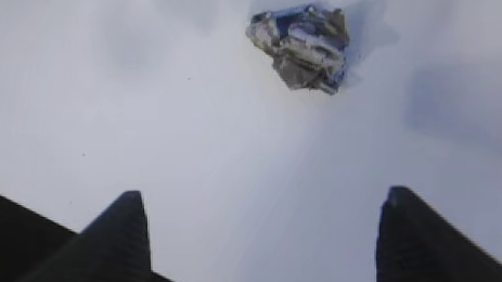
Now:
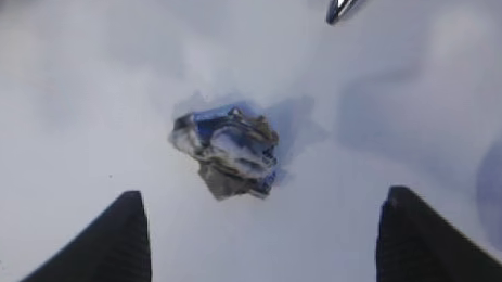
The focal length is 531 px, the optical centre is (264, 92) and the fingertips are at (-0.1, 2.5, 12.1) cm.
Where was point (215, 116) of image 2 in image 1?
[291, 13]
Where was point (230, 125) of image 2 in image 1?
[305, 21]
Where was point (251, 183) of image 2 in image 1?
[321, 78]
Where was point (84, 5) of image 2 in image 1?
out of view
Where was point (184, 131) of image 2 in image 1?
[263, 23]
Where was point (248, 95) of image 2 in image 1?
out of view
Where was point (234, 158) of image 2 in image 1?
[310, 46]
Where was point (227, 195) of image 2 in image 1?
[299, 85]
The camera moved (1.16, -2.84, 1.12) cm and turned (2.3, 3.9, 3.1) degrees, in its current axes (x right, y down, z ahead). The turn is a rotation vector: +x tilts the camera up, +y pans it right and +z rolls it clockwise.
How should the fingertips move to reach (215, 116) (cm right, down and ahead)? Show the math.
Match in image 1: (291, 13)
Lens distortion: small
Corrected for the turn = (291, 13) rotated by (-2.3, -3.9, -3.1) degrees = (251, 34)
Disparity in y = 34 − 116 = -82 px
Pixels from centre = 34 − 92 = -58 px
Depth = (focal length × move down − pixels from centre × move ahead) / disparity = (531 × (-2.84) − (-58) × 1.12) / (-82) = (-1508.04 − (-64.96)) / (-82) = -1443.08 / (-82) = 17.6 cm
Right of the camera = (x − centre x) × depth / focal length = (215 − 264) × 17.6 / 531 = -1.6 cm
Down from the camera = (y − centre y) × depth / focal length = (116 − 92) × 17.6 / 531 = 0.8 cm
From the fingertips = (right, down, depth) − fingertips = (-1.6, 0.8, 17.6) − (-0.1, 2.5, 12.1) = (-1.5, -1.7, 5.5) cm
Is that point where the fingertips would close? no
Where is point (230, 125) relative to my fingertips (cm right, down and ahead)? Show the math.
Match in image 1: (305, 21)
Lens distortion: small
Corrected for the turn = (305, 21) rotated by (-2.3, -3.9, -3.1) degrees = (265, 42)
Disparity in y = 42 − 125 = -83 px
Pixels from centre = 42 − 92 = -50 px
Depth = (focal length × move down − pixels from centre × move ahead) / disparity = (531 × (-2.84) − (-50) × 1.12) / (-83) = (-1508.04 − (-56)) / (-83) = -1452.04 / (-83) = 17.5 cm
Right of the camera = (x − centre x) × depth / focal length = (230 − 264) × 17.5 / 531 = -1.1 cm
Down from the camera = (y − centre y) × depth / focal length = (125 − 92) × 17.5 / 531 = 1.1 cm
From the fingertips = (right, down, depth) − fingertips = (-1.1, 1.1, 17.5) − (-0.1, 2.5, 12.1) = (-1.0, -1.4, 5.4) cm
Is that point where the fingertips would close? no
